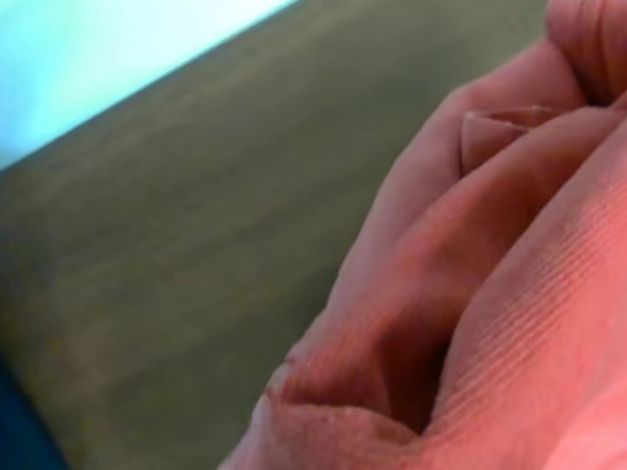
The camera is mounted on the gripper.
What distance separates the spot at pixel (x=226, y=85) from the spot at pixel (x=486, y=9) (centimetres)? ~15.0cm
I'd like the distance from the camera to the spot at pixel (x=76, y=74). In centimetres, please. ~32.5cm
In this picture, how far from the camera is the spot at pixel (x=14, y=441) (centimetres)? ~31.3cm
